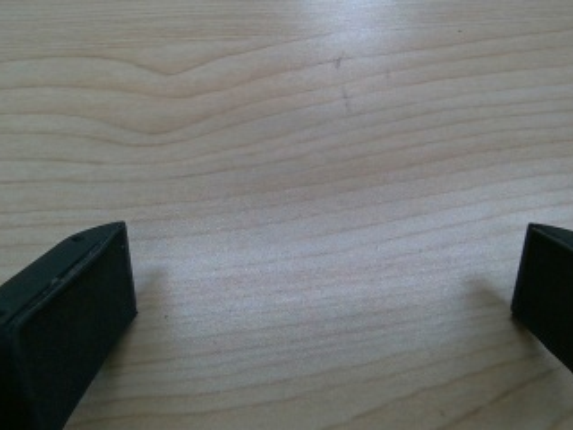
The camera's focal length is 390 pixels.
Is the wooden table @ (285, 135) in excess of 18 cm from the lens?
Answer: No
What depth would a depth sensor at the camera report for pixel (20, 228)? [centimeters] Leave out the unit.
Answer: 10.4
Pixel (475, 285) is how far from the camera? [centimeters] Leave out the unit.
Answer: 9.7
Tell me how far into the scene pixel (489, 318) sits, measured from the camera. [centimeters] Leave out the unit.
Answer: 9.4
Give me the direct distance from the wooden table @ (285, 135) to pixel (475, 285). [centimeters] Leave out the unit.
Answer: 6.7
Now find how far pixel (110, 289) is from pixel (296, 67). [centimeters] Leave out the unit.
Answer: 9.3
